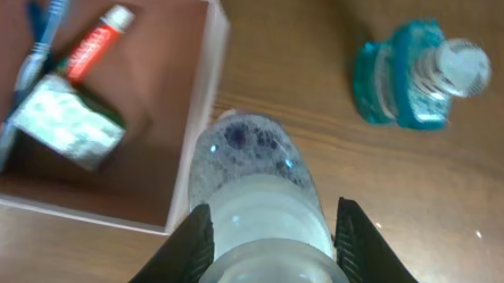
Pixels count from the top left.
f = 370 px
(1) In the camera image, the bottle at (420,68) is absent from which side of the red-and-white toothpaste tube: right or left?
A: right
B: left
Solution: B
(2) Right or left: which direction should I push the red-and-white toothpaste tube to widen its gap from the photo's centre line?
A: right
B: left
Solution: B
